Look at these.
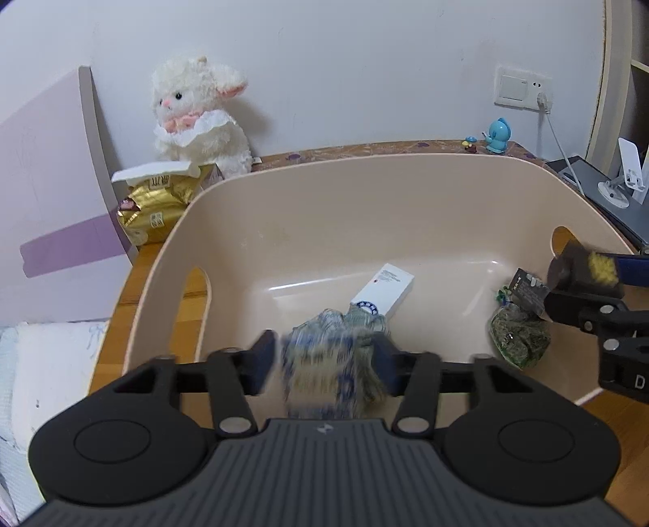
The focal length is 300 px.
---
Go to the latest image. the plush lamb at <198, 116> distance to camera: 374 millimeters
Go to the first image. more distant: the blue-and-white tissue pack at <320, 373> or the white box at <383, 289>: The white box
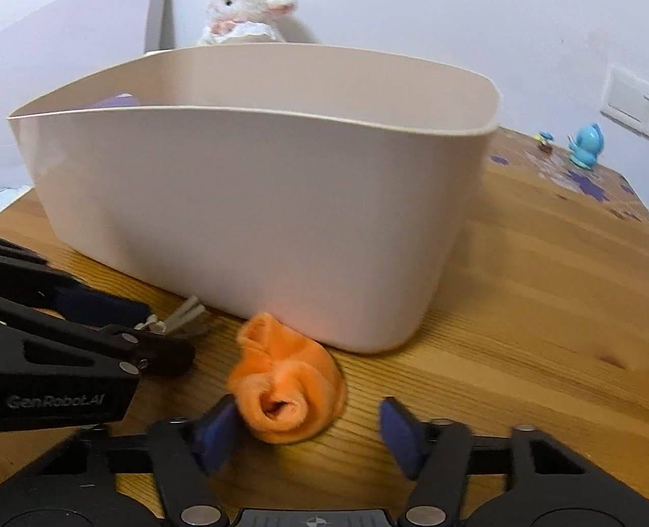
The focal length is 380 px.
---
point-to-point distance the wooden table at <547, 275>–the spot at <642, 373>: 103 millimeters
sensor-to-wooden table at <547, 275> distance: 250 millimeters
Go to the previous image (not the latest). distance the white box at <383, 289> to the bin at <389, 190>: 84 millimeters
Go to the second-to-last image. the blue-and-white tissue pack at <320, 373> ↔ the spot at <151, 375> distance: 78 millimeters
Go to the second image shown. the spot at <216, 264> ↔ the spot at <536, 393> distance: 174 millimeters
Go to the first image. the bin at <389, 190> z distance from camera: 243 millimeters
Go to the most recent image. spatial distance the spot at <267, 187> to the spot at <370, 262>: 45 millimeters
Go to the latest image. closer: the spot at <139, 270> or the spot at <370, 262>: The spot at <370, 262>
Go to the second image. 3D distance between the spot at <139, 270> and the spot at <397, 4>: 558 millimeters
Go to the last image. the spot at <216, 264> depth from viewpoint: 165 millimeters
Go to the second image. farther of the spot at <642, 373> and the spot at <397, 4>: The spot at <397, 4>
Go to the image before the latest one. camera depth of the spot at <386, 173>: 233 millimeters
